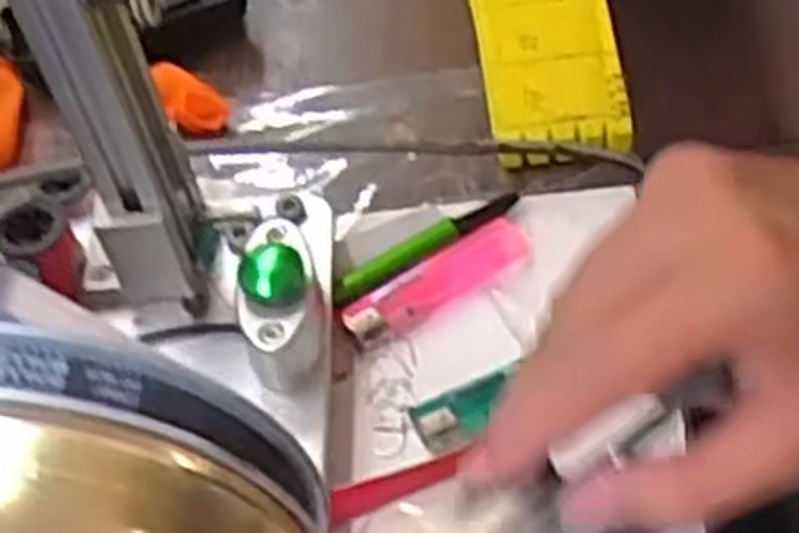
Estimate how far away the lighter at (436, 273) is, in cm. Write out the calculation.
Endpoints: (348, 333), (524, 234)
True size: about 7.9 cm
Apparent size = sqrt((524 - 348)^2 + (333 - 234)^2) = 202 px
Focal length: about 1200 px
Depth = focal length * true size / apparent size = 1200 * 7.9 / 202 = 46.9 cm
